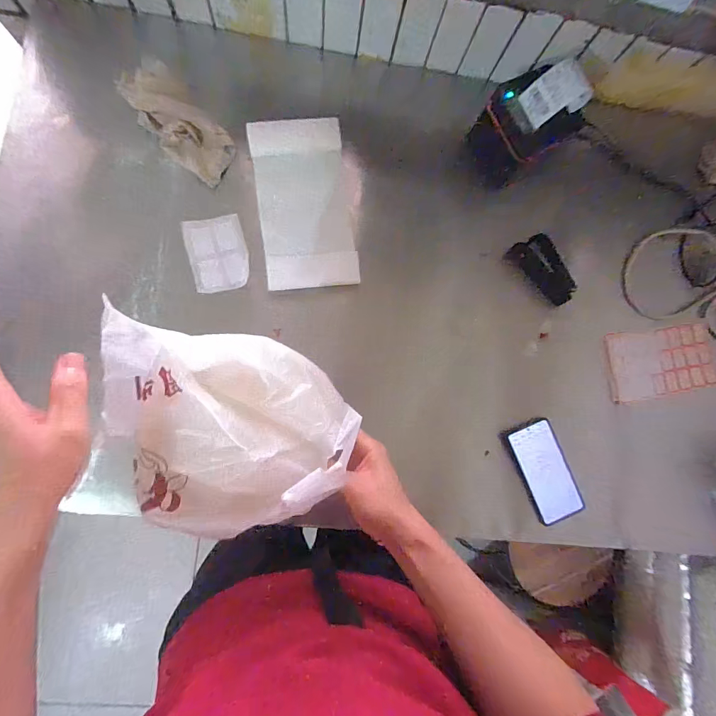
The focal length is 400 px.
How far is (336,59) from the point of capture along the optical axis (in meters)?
0.69

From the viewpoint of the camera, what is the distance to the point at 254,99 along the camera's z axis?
0.74 m

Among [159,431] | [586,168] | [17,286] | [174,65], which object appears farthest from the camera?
[586,168]

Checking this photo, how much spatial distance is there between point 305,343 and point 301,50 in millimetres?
509

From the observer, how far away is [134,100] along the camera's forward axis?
1.986ft

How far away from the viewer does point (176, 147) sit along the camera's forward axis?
623 mm

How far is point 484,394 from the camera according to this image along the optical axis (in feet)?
2.14

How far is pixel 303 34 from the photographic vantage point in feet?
2.17

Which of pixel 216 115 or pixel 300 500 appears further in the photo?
pixel 216 115

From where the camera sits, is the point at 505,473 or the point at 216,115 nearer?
the point at 505,473

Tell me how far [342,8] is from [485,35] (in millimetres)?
231

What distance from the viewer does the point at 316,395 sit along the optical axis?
1.269ft

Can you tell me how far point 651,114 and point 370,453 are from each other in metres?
0.76

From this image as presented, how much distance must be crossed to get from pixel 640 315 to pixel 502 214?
302 millimetres

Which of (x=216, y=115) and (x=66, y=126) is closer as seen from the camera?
(x=66, y=126)

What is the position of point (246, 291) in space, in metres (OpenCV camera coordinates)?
(-0.175, -0.105, 0.624)

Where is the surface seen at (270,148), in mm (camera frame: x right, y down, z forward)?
(-139, -333, 631)

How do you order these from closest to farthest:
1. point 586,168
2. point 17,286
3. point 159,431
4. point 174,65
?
point 159,431 → point 17,286 → point 174,65 → point 586,168

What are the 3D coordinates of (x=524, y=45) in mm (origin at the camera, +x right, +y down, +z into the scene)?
(269, -505, 641)

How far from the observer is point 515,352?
0.66 meters

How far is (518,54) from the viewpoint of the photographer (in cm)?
65.3

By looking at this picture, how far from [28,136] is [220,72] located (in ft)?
1.07

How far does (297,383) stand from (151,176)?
52.1 cm
